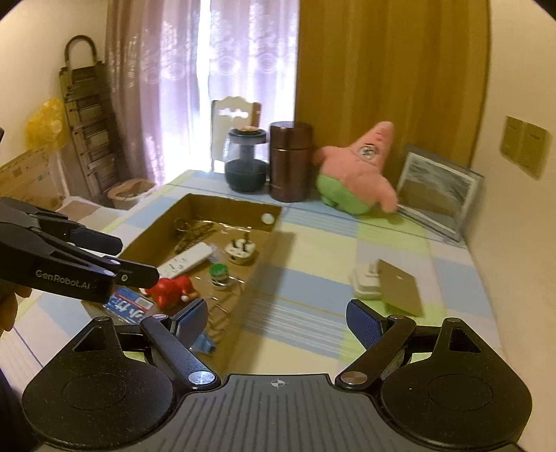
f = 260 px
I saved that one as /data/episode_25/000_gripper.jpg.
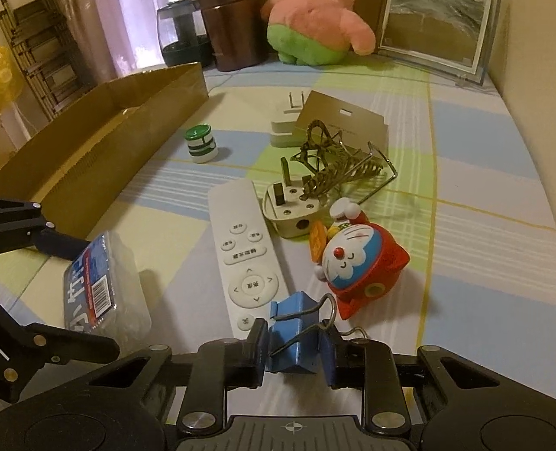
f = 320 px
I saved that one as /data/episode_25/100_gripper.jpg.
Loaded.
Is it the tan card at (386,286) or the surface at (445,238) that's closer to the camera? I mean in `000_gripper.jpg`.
tan card at (386,286)
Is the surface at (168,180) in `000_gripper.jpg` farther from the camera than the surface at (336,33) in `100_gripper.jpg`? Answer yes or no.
yes
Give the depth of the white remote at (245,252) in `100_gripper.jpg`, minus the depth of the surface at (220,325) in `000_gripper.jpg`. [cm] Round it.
-13
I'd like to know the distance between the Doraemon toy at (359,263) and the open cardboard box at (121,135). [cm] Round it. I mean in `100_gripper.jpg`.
29
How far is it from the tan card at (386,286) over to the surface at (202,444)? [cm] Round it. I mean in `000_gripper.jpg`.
39
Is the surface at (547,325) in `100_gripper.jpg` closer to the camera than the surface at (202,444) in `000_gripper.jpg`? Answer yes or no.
no
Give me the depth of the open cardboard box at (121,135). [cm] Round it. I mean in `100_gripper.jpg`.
32
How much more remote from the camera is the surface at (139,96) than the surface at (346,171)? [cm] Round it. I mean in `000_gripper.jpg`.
102
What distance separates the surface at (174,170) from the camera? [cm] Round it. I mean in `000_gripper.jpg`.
187
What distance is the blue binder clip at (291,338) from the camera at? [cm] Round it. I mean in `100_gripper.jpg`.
13
